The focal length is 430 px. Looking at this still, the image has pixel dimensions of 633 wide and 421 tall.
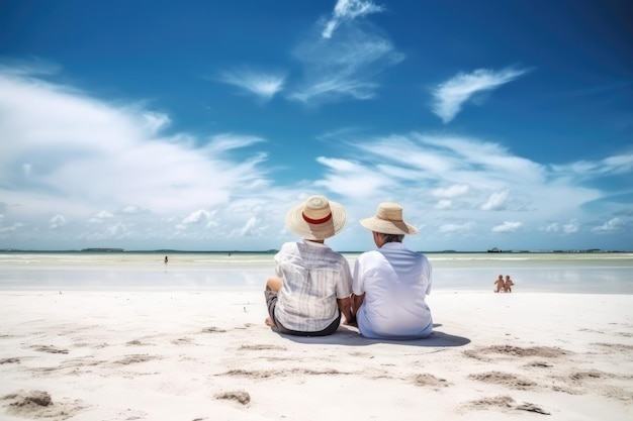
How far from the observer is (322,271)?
4750 mm

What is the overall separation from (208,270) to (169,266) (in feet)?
19.6

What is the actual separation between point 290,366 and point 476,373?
5.24ft

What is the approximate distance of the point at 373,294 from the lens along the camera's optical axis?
486cm

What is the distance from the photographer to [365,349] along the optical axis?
4516 mm

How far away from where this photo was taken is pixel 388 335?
16.6 ft

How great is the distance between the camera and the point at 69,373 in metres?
3.59

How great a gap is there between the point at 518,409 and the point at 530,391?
0.47 meters

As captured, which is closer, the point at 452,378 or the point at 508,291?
the point at 452,378

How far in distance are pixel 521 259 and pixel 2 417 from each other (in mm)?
50054

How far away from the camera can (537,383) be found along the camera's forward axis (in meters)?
3.44

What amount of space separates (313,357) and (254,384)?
92 centimetres

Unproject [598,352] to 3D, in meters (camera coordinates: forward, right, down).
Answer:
(4.52, 2.94, 1.49)

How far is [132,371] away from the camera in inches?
145

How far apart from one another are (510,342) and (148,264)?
108ft

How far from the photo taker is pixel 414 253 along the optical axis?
4.80 metres

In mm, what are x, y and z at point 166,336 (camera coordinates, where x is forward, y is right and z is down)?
(5156, -1786, 1503)

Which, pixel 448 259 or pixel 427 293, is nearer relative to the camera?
pixel 427 293

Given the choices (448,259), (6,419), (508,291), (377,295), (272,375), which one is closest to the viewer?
(6,419)

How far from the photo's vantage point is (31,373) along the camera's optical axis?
358cm

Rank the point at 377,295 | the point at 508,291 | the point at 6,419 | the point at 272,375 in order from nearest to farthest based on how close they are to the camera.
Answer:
the point at 6,419, the point at 272,375, the point at 377,295, the point at 508,291

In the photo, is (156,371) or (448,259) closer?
(156,371)

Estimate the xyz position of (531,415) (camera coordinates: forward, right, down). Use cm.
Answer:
(278, 138, 131)
